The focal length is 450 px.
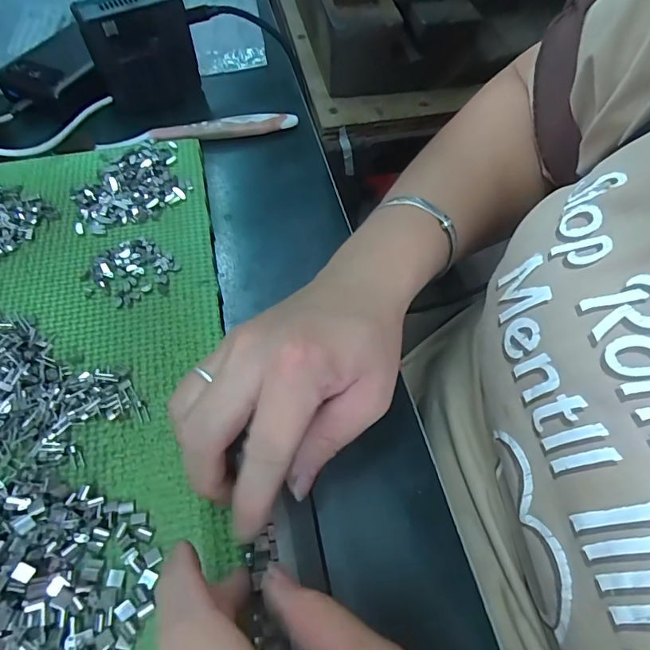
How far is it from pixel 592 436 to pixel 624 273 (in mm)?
57

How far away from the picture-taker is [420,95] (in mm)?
410

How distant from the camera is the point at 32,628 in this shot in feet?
0.562

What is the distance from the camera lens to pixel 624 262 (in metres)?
0.155

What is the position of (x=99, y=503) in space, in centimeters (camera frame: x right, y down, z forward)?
(-10.0, 7.9, 19.9)

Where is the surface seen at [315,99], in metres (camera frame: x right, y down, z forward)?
(-0.008, -0.207, 0.412)

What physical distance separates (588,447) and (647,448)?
16mm

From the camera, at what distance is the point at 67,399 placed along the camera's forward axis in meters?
0.224

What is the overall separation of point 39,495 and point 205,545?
0.079m

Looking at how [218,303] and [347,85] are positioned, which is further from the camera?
[347,85]

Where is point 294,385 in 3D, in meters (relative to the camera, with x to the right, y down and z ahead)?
(-0.012, 0.023, 0.171)

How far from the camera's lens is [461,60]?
0.400 m

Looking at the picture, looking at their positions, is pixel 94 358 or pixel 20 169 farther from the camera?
pixel 20 169

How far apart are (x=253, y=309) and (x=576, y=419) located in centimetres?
17.9

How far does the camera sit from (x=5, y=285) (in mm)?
271

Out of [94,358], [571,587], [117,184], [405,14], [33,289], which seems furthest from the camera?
[405,14]

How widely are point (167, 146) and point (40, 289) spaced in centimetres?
13.9

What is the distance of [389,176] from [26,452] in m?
0.354

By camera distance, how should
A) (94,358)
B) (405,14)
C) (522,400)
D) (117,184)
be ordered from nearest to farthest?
1. (522,400)
2. (94,358)
3. (117,184)
4. (405,14)

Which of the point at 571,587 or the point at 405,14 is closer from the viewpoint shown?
the point at 571,587

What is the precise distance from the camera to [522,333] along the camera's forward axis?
175mm

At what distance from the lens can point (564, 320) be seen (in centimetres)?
16.2

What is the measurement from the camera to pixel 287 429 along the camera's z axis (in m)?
0.171
